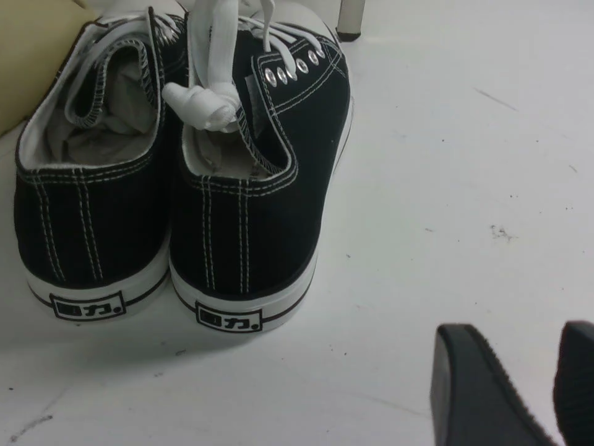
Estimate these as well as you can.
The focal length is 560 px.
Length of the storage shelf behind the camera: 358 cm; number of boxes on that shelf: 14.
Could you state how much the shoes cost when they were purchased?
The purchase price cannot be determined from the photo.
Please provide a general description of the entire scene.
A pair of dark canvas shoes with white soles and white laces stands on a white, scuffed surface, with the heels facing the camera. A white earbud-like object rests at the opening of the right shoe, and a yellowish object is partly visible at the left edge. Two dark gripper fingers appear in the lower right corner.
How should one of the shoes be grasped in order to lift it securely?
Grip it firmly by the rear wall at the heel, keeping clear of the loose laces.
Can you measure the spot at pixel (362, 204) to the black sneakers located at (250, 235) (cm)? Roughly is fine.
13cm.
Looking at this photo, what's the depth of the black sneakers located at (250, 235) (cm)? Roughly is fine.
22cm.
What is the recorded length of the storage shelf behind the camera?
The recorded length of the storage shelf is 358 cm.
Please tell me the depth of the spot at pixel (189, 137) as seen from the camera. Use cm. Roughly is fine.
24cm.
